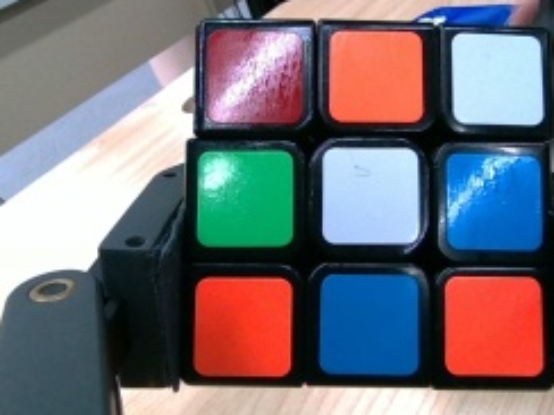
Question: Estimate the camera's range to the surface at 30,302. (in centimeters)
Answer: ~7.0 cm.

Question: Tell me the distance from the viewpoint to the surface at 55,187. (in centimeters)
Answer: ~44.3 cm.

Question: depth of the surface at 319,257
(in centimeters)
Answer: ~8.1 cm.

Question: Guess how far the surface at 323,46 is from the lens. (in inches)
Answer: ~3.2 in.

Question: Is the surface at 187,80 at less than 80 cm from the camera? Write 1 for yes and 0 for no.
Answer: 1

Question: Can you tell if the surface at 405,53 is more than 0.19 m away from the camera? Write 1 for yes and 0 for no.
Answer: 0

